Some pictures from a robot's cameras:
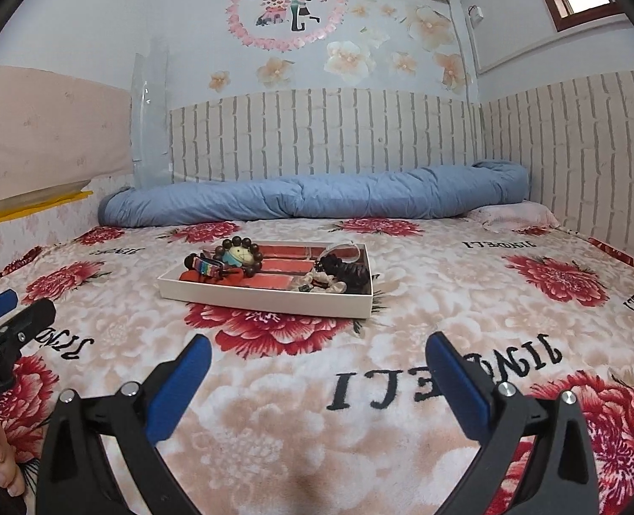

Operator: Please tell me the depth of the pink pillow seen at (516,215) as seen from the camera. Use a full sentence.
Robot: The range from the camera to the pink pillow seen at (516,215) is 773 mm.
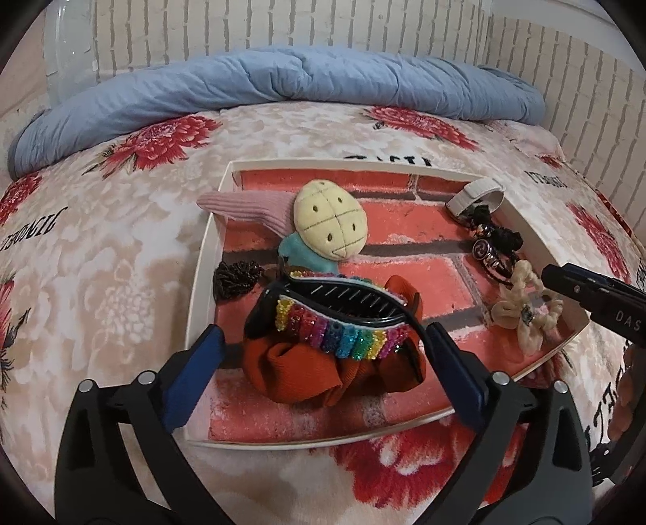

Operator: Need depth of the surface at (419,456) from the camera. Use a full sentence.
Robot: Seen from the camera, the surface at (419,456) lies at a depth of 102 mm.
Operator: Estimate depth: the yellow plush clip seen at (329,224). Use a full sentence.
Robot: The yellow plush clip seen at (329,224) appears at a camera distance of 165 mm.
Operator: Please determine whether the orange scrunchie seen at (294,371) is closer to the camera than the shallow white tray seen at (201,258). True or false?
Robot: True.
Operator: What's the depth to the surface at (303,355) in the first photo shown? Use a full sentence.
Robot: Seen from the camera, the surface at (303,355) in the first photo shown lies at a depth of 266 mm.
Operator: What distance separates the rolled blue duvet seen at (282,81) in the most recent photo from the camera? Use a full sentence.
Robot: The distance between the lens and the rolled blue duvet seen at (282,81) in the most recent photo is 473 mm.
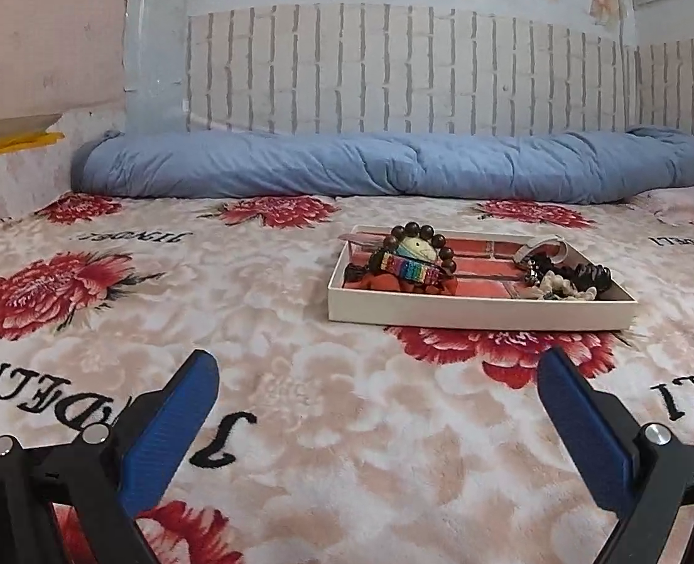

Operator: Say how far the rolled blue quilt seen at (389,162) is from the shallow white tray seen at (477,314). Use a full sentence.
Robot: The distance separating the rolled blue quilt seen at (389,162) and the shallow white tray seen at (477,314) is roughly 654 mm.
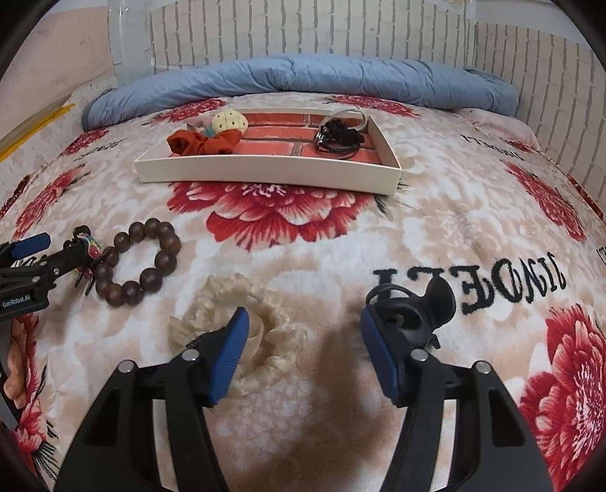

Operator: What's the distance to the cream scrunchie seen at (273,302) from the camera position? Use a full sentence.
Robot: The camera is separated from the cream scrunchie seen at (273,302) by 126 mm.
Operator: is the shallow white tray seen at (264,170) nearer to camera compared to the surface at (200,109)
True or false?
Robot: True.
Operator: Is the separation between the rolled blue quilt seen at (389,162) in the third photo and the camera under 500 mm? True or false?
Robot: False.
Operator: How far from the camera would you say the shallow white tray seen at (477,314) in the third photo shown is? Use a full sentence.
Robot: The estimated depth of the shallow white tray seen at (477,314) in the third photo shown from the camera is 353 mm.
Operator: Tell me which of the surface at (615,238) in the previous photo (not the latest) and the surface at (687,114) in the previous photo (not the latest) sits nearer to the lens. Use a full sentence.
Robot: Between the surface at (615,238) in the previous photo (not the latest) and the surface at (687,114) in the previous photo (not the latest), the one that comes first in depth is the surface at (615,238) in the previous photo (not the latest).
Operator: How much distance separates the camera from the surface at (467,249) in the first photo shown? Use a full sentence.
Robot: In camera coordinates, the surface at (467,249) in the first photo shown has a depth of 565 mm.
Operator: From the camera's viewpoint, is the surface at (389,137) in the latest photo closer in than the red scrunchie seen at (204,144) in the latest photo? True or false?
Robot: False.
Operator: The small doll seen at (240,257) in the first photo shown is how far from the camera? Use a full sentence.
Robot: The small doll seen at (240,257) in the first photo shown sits 470 mm from the camera.
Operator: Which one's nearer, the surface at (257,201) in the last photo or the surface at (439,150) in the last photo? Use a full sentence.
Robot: Checking the surface at (257,201) in the last photo against the surface at (439,150) in the last photo, the one with less depth is the surface at (257,201) in the last photo.
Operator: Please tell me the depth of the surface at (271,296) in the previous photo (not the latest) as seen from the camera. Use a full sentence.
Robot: The camera sees the surface at (271,296) in the previous photo (not the latest) at a depth of 425 mm.
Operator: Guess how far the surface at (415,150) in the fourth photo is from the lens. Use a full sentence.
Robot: The distance between the lens and the surface at (415,150) in the fourth photo is 331 mm.
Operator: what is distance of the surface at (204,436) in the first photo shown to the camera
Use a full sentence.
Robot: The photo places the surface at (204,436) in the first photo shown at a depth of 154 mm.
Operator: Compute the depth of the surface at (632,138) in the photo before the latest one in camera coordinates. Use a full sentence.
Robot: Seen from the camera, the surface at (632,138) in the photo before the latest one lies at a depth of 906 mm.
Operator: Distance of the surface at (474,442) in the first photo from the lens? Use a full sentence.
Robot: The estimated depth of the surface at (474,442) in the first photo from the camera is 130 mm.
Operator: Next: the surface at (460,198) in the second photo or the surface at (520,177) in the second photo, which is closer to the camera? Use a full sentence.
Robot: Measured from the camera, the closer of the surface at (460,198) in the second photo and the surface at (520,177) in the second photo is the surface at (460,198) in the second photo.
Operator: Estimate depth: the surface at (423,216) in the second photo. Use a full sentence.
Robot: The z-distance from the camera to the surface at (423,216) in the second photo is 248 mm.
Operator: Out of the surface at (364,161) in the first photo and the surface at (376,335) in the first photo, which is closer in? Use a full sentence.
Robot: Of the surface at (376,335) in the first photo and the surface at (364,161) in the first photo, the one nearer the lens is the surface at (376,335) in the first photo.
